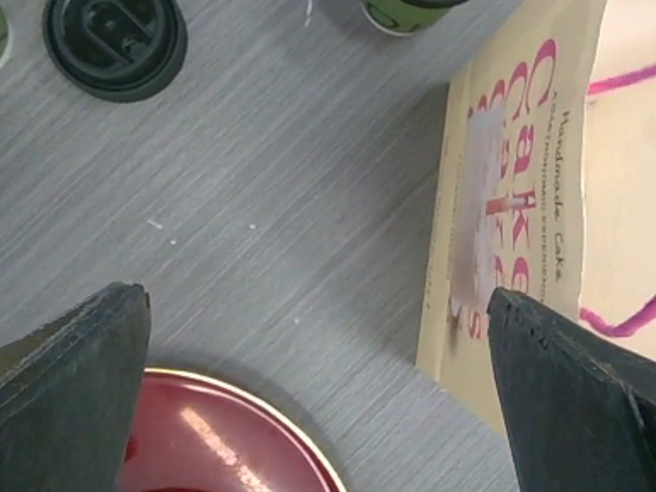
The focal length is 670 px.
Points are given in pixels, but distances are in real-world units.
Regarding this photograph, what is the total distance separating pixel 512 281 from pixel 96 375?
0.193m

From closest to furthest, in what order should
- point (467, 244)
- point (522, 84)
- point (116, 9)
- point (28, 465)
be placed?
point (28, 465)
point (522, 84)
point (467, 244)
point (116, 9)

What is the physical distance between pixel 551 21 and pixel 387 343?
0.894 feet

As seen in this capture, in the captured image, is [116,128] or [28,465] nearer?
[28,465]

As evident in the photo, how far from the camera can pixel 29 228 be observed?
1.512 ft

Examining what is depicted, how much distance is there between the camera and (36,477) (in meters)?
0.094

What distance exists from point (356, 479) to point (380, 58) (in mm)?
299

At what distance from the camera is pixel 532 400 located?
120mm

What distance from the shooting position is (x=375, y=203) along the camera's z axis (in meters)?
0.477

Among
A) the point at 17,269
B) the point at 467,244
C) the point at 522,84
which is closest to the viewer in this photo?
the point at 522,84

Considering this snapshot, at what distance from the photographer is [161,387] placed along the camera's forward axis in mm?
452

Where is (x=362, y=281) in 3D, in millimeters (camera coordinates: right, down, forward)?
(24, 25, 476)

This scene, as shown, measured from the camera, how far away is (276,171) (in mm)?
472

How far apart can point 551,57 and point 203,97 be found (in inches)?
10.93

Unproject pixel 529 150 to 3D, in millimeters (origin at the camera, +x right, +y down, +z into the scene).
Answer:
(81, -39, 269)

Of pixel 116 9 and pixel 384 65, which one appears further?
pixel 384 65

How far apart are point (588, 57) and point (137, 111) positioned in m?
0.332

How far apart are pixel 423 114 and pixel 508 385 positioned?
1.206 ft

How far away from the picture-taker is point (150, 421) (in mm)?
456

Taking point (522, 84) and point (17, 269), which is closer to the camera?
point (522, 84)

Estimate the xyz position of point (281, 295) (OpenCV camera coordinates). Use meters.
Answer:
(-0.032, 0.034, 0.473)

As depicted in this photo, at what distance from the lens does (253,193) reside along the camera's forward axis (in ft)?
1.546

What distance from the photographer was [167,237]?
1.533 feet
